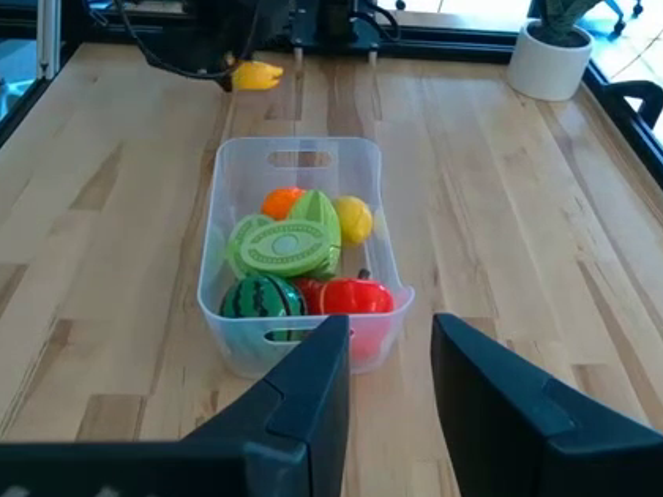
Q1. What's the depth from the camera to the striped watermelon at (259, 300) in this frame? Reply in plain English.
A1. The depth of the striped watermelon at (259, 300) is 13.7 inches.

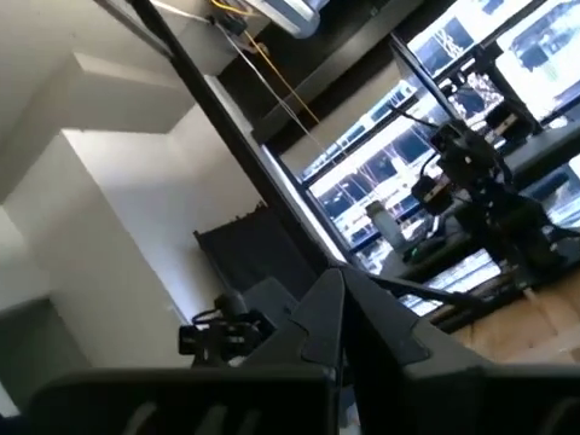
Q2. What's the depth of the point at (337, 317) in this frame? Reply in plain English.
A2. The depth of the point at (337, 317) is 2.9 inches.

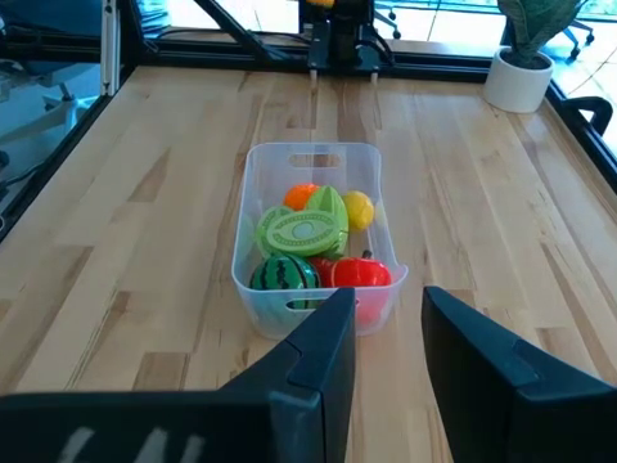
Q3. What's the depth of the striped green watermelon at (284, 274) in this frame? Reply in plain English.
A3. The depth of the striped green watermelon at (284, 274) is 13.8 inches.

